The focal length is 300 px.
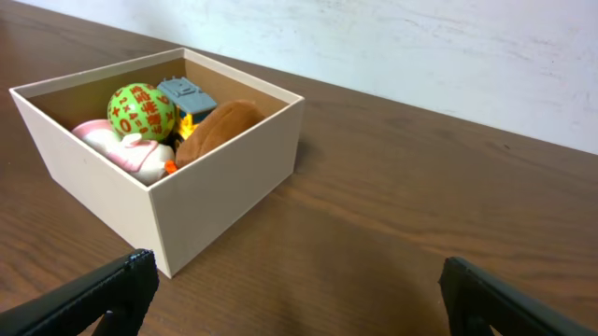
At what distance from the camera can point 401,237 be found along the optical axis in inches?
12.50

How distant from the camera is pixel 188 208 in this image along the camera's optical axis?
0.227 meters

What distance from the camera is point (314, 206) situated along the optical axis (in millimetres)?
336

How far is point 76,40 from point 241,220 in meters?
0.586

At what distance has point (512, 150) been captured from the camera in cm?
49.4

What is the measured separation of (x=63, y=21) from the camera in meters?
0.690

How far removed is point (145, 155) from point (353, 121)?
32.3 cm

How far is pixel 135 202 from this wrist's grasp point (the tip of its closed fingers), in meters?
0.157

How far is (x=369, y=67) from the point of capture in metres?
0.568

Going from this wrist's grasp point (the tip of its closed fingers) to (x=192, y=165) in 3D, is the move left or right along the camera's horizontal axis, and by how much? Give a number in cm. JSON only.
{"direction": "left", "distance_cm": 7.2}

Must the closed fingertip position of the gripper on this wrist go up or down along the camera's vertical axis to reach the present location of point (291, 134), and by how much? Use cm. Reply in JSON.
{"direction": "up", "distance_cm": 6.9}

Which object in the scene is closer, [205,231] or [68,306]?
[68,306]

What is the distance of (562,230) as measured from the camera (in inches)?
14.11

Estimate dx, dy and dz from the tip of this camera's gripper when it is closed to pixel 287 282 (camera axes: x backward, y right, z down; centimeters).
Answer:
(-16.6, -0.8, 6.5)

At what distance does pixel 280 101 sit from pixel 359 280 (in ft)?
0.642

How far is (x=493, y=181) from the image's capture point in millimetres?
420

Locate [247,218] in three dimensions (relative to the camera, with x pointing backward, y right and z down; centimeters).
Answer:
(-30.9, -5.0, 5.3)

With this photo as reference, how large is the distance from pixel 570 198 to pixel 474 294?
46.9cm

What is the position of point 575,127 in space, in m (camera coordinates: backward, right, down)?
(-0.511, 0.474, -0.067)

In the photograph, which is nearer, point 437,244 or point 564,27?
point 437,244

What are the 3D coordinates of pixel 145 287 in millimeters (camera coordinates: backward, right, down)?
(-92, -46, 37)

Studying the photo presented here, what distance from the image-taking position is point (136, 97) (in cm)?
29.8

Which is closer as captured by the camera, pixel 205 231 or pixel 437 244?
pixel 205 231

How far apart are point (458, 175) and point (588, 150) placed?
1.003 ft

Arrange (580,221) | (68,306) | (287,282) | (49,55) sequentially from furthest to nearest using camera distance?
(49,55), (580,221), (287,282), (68,306)

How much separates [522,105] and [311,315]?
1.705ft

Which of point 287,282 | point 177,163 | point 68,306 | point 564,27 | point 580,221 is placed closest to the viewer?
point 68,306
